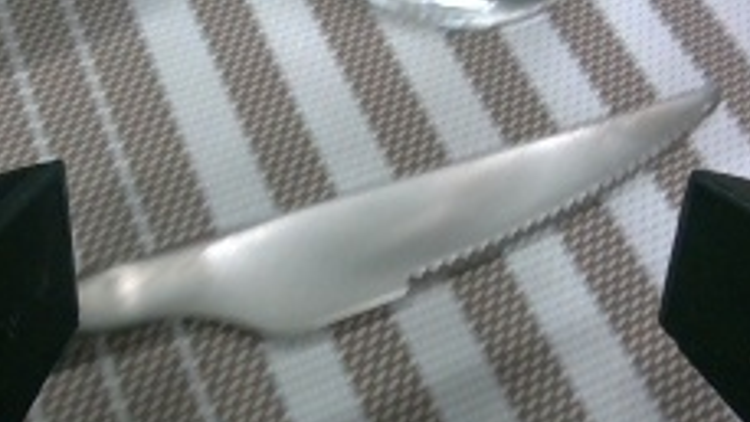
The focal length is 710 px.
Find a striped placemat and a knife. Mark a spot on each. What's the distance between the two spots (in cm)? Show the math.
Striped placemat: pixel (139, 40), depth: about 14.4 cm
Knife: pixel (276, 279), depth: about 12.0 cm
Offset in the image plane: about 5.3 cm
Depth offset = 14.4 - 12.0 = 2.4 cm
Distance = sqrt(offset in the image plane^2 + depth offset^2) = sqrt(5.3^2 + 2.4^2) = 5.8 cm
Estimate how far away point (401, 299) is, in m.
0.12
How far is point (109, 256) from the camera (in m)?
0.13
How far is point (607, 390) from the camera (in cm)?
11.9
